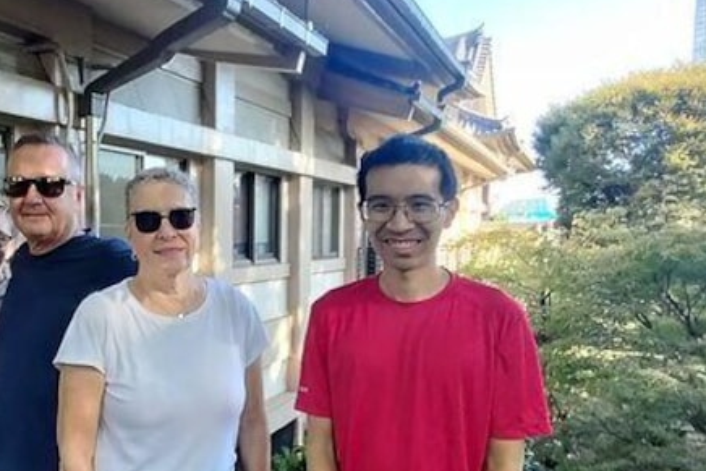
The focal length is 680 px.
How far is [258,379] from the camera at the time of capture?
59.2 inches

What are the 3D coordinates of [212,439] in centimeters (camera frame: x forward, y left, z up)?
(133, 28, -40)

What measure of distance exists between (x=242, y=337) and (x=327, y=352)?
0.21 m

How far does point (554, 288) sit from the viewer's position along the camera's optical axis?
339 inches

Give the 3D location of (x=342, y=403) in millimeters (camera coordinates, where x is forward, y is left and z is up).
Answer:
(1302, 26, -312)

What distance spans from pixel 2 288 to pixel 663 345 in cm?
731

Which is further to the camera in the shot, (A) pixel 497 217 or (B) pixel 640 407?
(A) pixel 497 217

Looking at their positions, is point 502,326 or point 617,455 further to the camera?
point 617,455

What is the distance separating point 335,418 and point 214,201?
208 inches

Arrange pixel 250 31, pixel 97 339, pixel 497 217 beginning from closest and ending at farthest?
pixel 97 339
pixel 250 31
pixel 497 217

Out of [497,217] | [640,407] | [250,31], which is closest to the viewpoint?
[250,31]

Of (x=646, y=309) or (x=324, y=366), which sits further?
(x=646, y=309)

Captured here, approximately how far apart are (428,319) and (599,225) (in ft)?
29.7

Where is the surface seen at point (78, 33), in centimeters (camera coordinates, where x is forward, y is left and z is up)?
(444, 191, 142)

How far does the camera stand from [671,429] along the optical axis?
722 cm

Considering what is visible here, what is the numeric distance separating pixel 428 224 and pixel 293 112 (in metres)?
7.24

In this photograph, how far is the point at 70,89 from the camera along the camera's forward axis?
4.31 metres

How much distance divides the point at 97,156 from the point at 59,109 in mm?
605

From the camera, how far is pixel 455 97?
375 inches

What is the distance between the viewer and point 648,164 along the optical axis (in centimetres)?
1432

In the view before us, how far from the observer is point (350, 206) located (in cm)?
1066

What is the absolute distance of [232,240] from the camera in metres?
6.98

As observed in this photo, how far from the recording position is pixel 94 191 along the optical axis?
15.0ft
